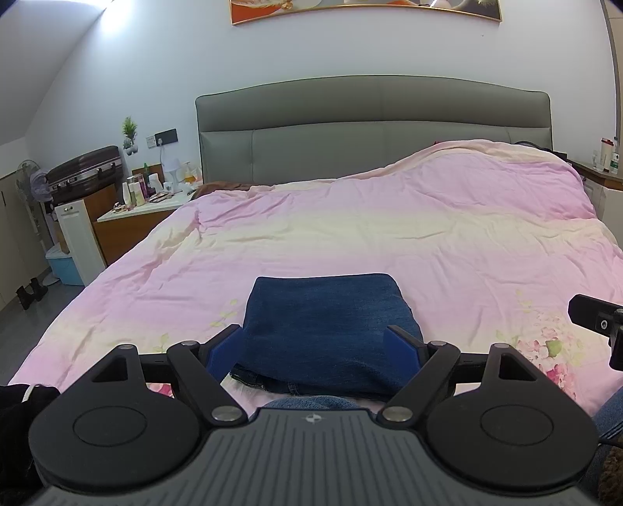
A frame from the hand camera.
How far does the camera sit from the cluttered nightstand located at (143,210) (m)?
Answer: Around 1.256 m.
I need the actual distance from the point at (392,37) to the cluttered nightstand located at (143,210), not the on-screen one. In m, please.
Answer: Around 1.516 m.
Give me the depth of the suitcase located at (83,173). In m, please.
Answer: That's 1.207 m.
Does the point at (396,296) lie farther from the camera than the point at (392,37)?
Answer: Nope.
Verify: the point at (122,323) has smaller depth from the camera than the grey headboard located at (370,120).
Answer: Yep.
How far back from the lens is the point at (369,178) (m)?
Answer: Somewhere near 1.042 m.
